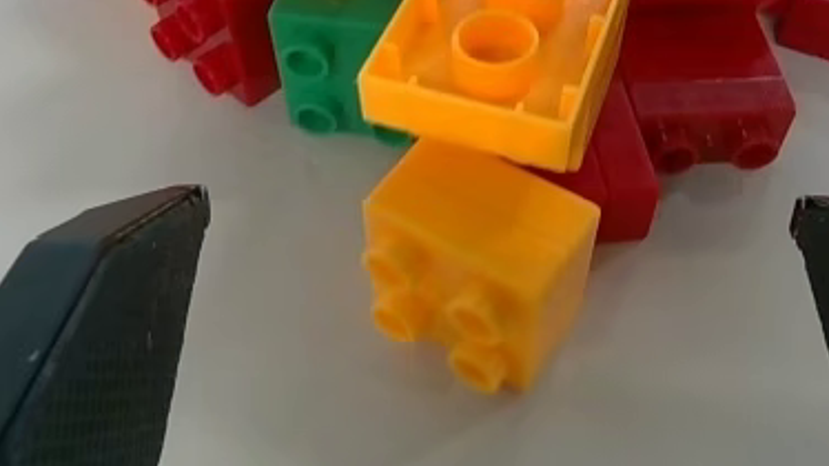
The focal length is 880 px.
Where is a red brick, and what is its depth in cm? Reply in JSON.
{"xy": [209, 21], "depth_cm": 16.2}
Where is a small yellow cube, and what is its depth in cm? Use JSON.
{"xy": [473, 260], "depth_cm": 12.3}
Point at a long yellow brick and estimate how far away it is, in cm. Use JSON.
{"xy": [510, 16], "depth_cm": 12.3}
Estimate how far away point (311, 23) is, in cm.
14.9
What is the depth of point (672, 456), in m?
0.12
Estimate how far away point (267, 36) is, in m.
0.17
